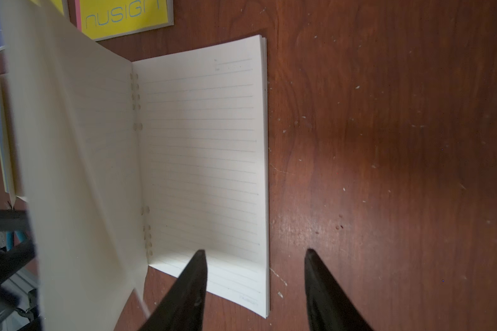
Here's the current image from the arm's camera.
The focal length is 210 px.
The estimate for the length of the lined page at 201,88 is 20.9 cm.
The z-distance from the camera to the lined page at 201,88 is 18.0 cm.
